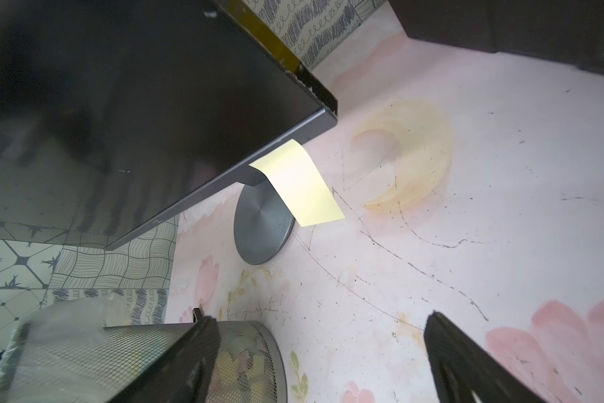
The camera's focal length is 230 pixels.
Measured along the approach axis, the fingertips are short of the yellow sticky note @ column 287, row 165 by 12.2cm.
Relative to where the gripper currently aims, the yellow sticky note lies 2.9cm to the left and 2.4cm up.
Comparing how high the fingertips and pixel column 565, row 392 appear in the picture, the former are higher.
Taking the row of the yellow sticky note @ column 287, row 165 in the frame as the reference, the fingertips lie below it.
